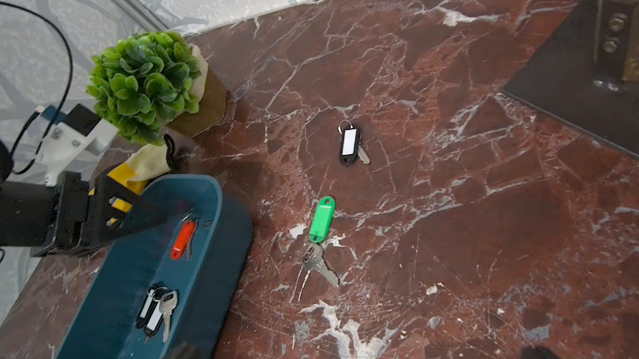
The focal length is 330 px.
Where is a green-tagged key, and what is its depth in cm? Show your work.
Location: (327, 205)
Opposite edges: (315, 242), (329, 196)
Span in the image = √((329 - 315)² + (242 - 196)²) = 48 px
Physical span ≈ 4.8 cm
Distance from the camera = focal length × physical span / span in the image = 330 × 4.8 / 48 = 33.0 cm
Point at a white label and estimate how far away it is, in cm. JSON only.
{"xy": [351, 133], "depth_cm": 38.2}
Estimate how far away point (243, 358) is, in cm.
32.0
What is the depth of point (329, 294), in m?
0.310
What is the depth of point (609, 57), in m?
0.254
